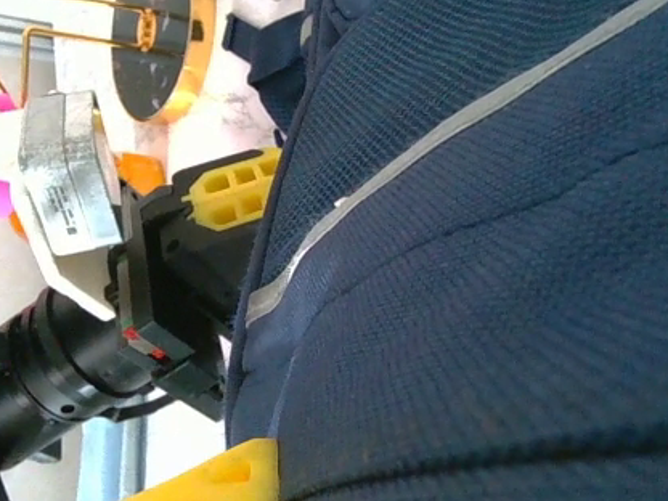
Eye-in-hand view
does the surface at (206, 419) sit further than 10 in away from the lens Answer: Yep
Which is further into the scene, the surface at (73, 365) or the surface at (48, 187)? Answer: surface at (73, 365)
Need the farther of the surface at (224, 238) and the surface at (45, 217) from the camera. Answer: surface at (224, 238)
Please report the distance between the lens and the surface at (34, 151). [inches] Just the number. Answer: 7.3
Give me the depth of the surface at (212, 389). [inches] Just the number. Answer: 9.4
